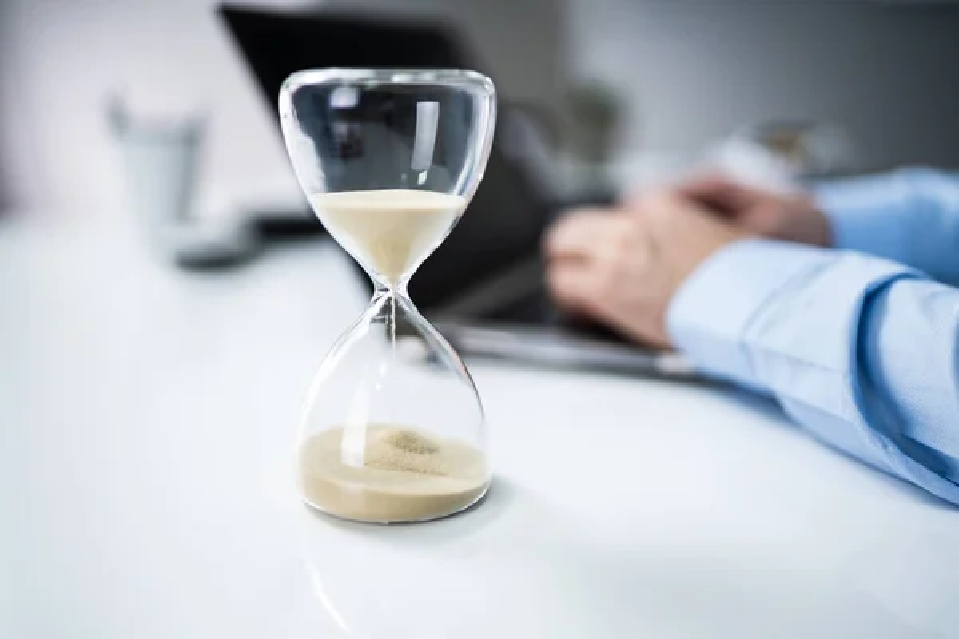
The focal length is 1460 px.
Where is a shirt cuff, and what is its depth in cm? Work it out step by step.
Pixel: (734, 302)
Opposite edges: (688, 355), (788, 243)
Apparent size = sqrt((788 - 688)^2 + (355 - 243)^2) = 150 px
Real size: about 7.5 cm
Distance = focal length * real size / apparent size = 1460 * 7.5 / 150 = 73.0 cm
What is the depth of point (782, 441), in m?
0.70
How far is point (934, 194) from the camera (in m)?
0.97
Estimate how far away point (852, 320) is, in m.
0.63
